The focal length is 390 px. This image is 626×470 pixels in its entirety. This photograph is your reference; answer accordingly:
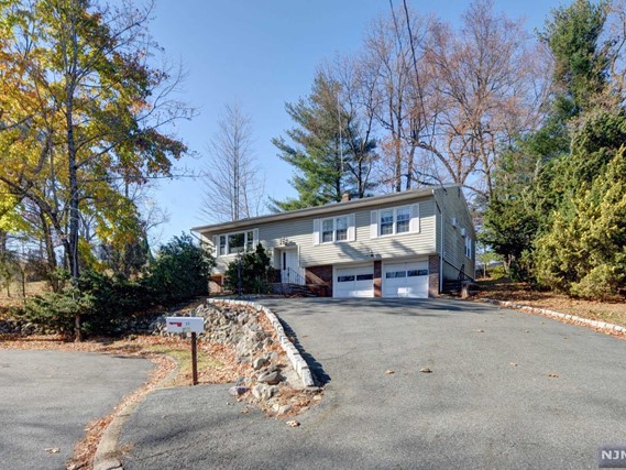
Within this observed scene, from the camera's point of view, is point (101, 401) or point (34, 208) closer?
point (101, 401)

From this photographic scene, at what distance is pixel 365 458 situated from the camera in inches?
128

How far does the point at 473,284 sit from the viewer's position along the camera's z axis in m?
16.7

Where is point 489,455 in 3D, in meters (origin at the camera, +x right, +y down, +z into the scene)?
(1.42, 1.77, 3.21)

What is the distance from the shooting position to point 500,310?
38.6ft

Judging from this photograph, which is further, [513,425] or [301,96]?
[301,96]

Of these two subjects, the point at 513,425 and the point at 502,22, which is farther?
the point at 502,22

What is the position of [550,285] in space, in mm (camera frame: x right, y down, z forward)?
(8869, 1889, 14933)

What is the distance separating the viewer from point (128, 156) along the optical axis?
50.9ft

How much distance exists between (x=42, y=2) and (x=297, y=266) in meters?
14.4

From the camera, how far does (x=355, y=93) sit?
2910 cm

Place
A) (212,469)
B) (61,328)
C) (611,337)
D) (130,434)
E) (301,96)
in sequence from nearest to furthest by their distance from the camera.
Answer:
1. (212,469)
2. (130,434)
3. (611,337)
4. (61,328)
5. (301,96)

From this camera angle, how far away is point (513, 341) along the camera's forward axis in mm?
7353

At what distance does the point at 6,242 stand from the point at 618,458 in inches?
946

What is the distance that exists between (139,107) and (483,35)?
2213 cm

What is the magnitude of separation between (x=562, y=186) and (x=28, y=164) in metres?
21.4

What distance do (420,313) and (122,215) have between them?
11.4 metres

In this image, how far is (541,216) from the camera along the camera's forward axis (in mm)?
17528

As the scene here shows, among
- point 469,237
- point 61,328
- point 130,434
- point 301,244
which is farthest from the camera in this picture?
point 469,237

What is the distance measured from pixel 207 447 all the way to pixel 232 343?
6237 millimetres

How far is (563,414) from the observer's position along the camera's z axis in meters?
3.98

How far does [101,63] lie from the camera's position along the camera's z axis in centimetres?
1425

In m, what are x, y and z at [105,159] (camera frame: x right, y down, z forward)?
(-8.55, -3.12, 16.06)
